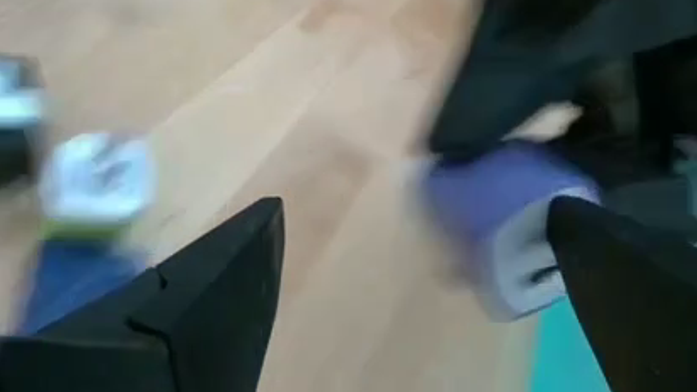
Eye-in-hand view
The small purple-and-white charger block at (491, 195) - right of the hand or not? Yes.
